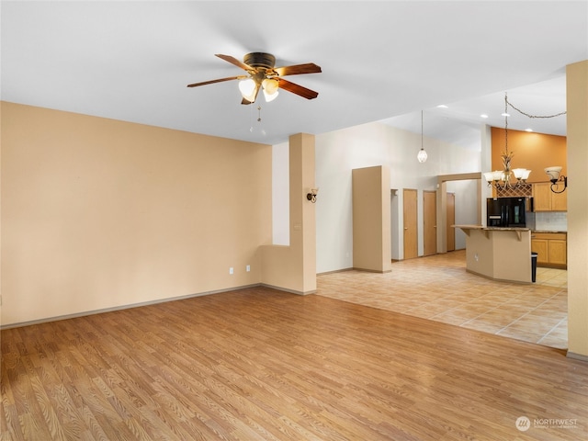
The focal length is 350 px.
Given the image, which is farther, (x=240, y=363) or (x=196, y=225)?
(x=196, y=225)

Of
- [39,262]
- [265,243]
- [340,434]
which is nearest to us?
[340,434]

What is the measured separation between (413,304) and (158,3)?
485 centimetres

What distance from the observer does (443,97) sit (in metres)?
4.22

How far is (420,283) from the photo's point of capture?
268 inches

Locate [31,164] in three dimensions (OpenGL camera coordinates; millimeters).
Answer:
(-3334, 707, -4414)

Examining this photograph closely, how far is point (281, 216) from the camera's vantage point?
7.21 meters

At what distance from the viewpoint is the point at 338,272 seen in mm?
8242

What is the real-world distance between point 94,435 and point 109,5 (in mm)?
2782

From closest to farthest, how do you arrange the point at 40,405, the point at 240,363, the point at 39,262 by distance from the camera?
the point at 40,405 < the point at 240,363 < the point at 39,262

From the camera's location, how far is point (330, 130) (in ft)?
19.5

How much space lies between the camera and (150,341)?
3791 mm

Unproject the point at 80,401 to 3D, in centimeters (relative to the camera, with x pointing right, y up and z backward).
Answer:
(-156, -133, -254)

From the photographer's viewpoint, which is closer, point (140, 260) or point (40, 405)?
point (40, 405)

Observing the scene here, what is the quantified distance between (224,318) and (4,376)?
2.30 metres

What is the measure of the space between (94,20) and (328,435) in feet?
10.6

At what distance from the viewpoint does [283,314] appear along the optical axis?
15.8 ft

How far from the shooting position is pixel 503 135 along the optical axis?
9.06 m

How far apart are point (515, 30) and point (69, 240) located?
543cm

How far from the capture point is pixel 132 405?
2.48 m

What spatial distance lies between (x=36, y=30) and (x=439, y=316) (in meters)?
5.14

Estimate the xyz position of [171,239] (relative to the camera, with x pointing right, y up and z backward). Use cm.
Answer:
(-199, -31, -565)
